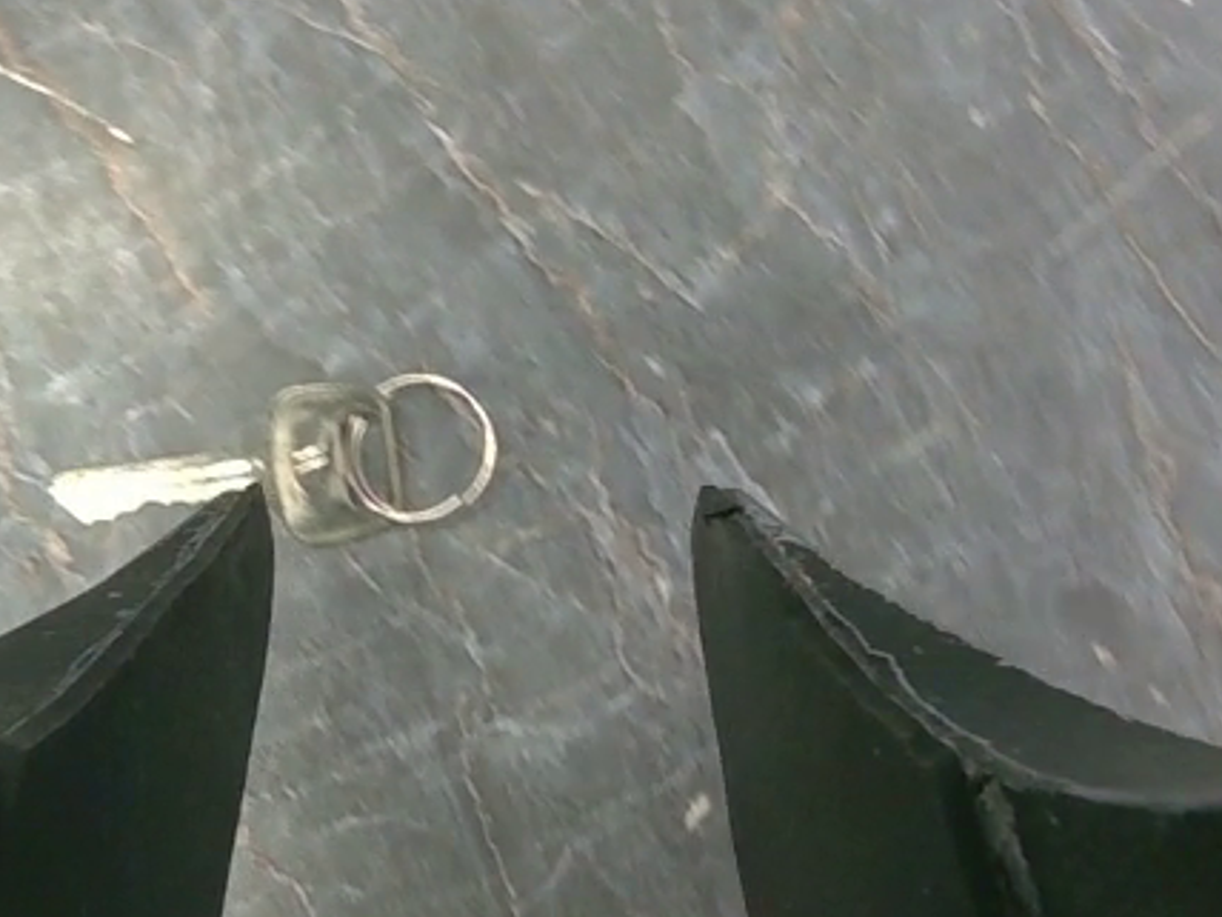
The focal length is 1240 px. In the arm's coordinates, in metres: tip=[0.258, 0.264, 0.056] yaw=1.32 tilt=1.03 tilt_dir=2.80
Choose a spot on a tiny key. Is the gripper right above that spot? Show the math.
Tiny key: at (326, 498)
Where the gripper would land: (441, 520)
Gap right in the picture: about -0.017 m
Gap up in the picture: about 0.004 m
Picture right, in the arm's axes = (cos(yaw), sin(yaw)) = (cos(1.32), sin(1.32)) = (0.248, 0.969)
Picture up, in the arm's axes = (-sin(yaw), cos(yaw)) = (-0.969, 0.248)
Move = gap right * picture right + gap up * picture up = -0.017 * (0.248, 0.969) + 0.004 * (-0.969, 0.248) = (-0.008, -0.015) m
Goal = tip + move = (0.258, 0.264) + (-0.008, -0.015) = (0.250, 0.249) m
Length of the move = sqrt((-0.008)^2 + (-0.015)^2) = 0.017 m
Lined up (within 0.02 m)? 0.017 < 0.02, so yes
